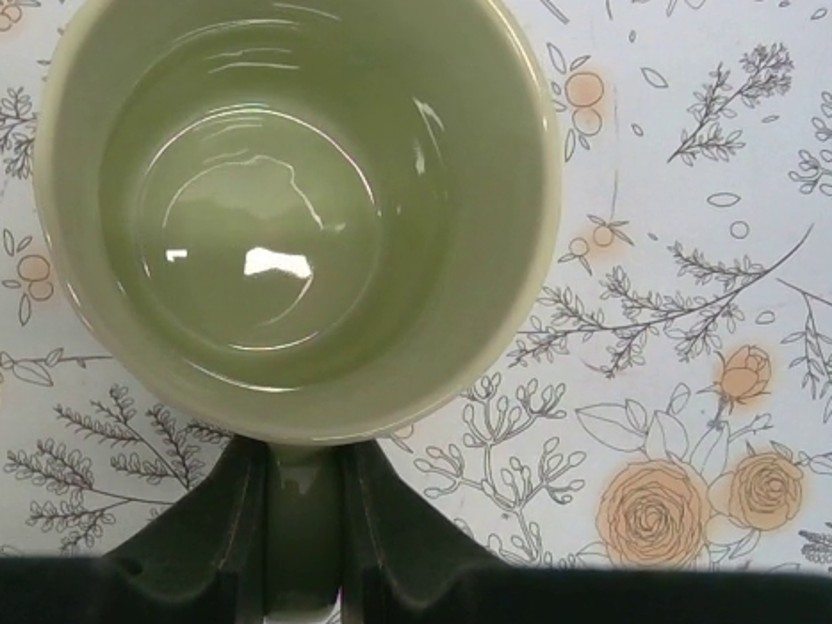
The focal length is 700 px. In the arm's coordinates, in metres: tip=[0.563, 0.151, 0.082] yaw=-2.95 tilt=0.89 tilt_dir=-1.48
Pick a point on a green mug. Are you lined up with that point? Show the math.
Green mug: at (296, 180)
Spot straight below the gripper: (307, 434)
Offset right in the image ≈ -0.001 m
Offset up in the image ≈ 0.055 m
Image right, in the arm's axes = (cos(yaw), sin(yaw)) = (cos(-2.95), sin(-2.95)) = (-0.982, -0.190)
Image up, in the arm's axes = (-sin(yaw), cos(yaw)) = (0.190, -0.982)
Move = offset right × image right + offset up × image up = -0.001 × (-0.982, -0.190) + 0.055 × (0.190, -0.982) = (0.011, -0.054) m
Target = tip + move = (0.563, 0.151) + (0.011, -0.054) = (0.574, 0.097) m
Distance to move = √(0.011² + (-0.054)²) = 0.055 m
Lined up (within 0.02 m)? 0.055 ≥ 0.02, so no
